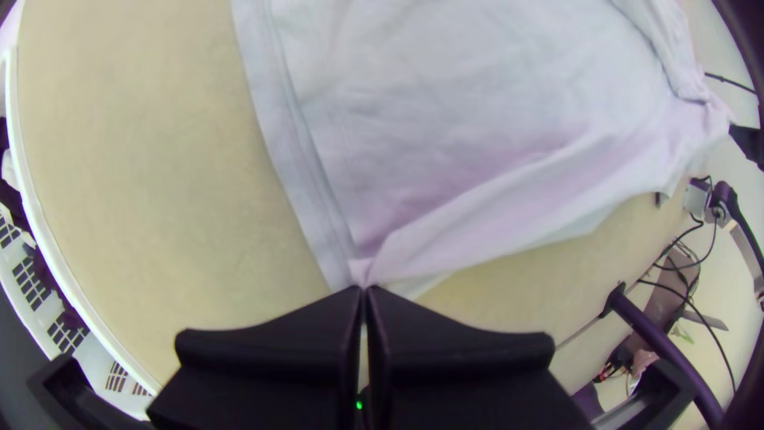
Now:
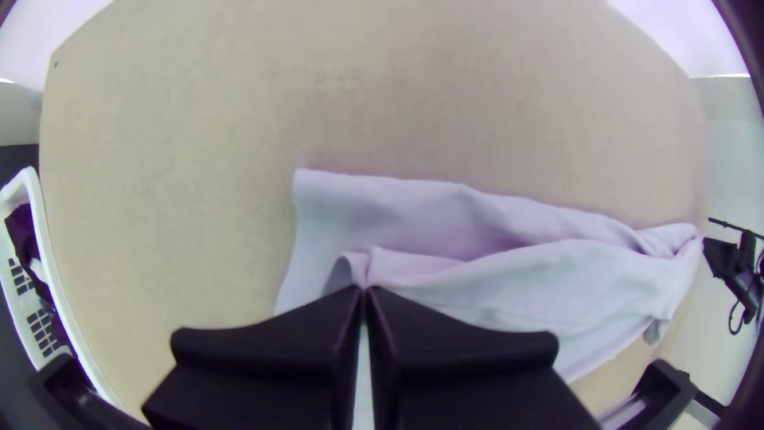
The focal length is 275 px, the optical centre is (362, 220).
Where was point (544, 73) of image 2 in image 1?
out of view
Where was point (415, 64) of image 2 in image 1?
out of view
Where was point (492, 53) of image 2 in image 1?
out of view
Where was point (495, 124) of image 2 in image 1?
out of view
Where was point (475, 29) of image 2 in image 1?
out of view
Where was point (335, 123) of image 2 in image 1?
out of view
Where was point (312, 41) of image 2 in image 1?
out of view
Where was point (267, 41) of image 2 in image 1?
out of view
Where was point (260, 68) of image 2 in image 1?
out of view
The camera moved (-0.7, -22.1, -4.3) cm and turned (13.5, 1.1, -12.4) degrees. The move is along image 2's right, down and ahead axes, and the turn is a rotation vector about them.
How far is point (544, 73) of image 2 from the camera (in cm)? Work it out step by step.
In image 1: out of view, so can't triangulate
Estimated depth ≈ 15.1 cm
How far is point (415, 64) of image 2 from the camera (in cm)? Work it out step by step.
In image 1: out of view, so can't triangulate
Estimated depth ≈ 14.5 cm
